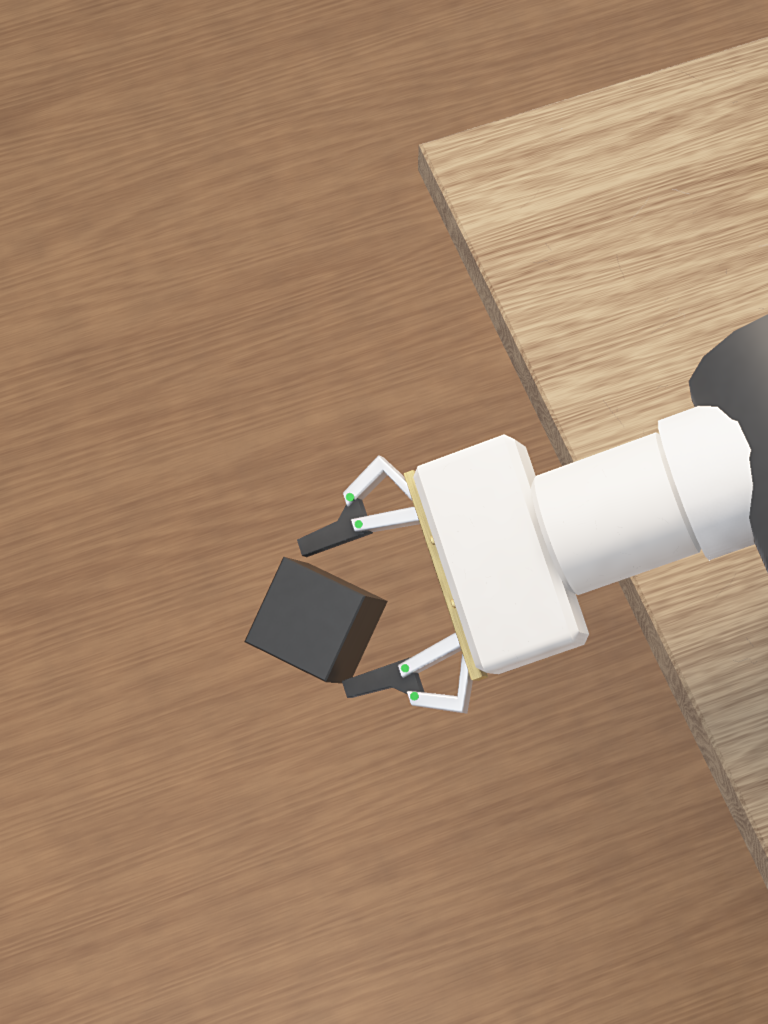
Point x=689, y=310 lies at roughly 133.3 cm from the camera.
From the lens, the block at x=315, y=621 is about 111.6 cm away.
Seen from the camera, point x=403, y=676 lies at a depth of 111.9 cm.
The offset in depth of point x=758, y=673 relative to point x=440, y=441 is -103.9 cm.
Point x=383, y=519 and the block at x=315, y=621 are 6.4 cm apart.
